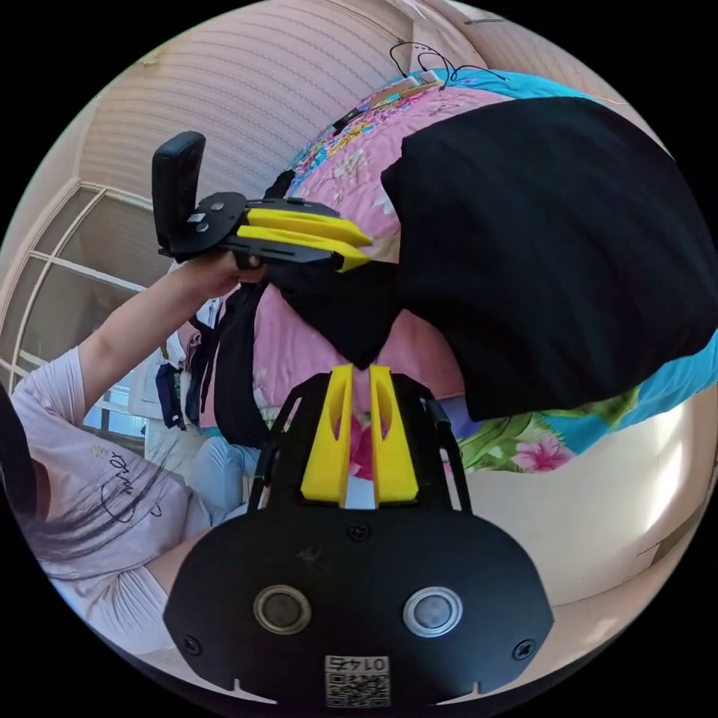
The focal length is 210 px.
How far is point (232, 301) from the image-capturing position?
41.28 inches

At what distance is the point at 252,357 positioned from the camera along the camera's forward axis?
62.2 centimetres

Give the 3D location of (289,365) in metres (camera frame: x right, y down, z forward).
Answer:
(-0.156, -0.005, 0.449)

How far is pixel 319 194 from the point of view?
63.6cm

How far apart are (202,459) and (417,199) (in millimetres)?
1362

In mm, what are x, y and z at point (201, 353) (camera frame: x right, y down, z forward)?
(-1177, -106, 1313)

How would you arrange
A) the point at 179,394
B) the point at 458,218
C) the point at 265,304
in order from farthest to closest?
the point at 179,394 > the point at 265,304 > the point at 458,218

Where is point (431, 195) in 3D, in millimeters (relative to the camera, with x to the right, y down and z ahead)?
(63, -149, 140)

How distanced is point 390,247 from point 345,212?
0.26m

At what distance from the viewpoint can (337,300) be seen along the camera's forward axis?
1.257ft

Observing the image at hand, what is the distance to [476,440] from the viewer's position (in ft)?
0.75

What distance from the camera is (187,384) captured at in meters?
1.37

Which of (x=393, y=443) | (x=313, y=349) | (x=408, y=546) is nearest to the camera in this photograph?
(x=408, y=546)

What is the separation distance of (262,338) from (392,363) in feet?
1.53

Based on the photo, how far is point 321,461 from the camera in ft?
0.23

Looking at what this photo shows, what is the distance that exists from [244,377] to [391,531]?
0.70 m

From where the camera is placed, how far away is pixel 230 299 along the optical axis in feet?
3.50

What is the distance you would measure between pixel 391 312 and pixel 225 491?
1.06 meters

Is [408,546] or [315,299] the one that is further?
[315,299]

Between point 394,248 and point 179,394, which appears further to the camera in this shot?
point 179,394

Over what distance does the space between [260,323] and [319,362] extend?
0.37m

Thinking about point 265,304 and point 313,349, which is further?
point 265,304

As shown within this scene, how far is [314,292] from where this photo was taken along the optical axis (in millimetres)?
437
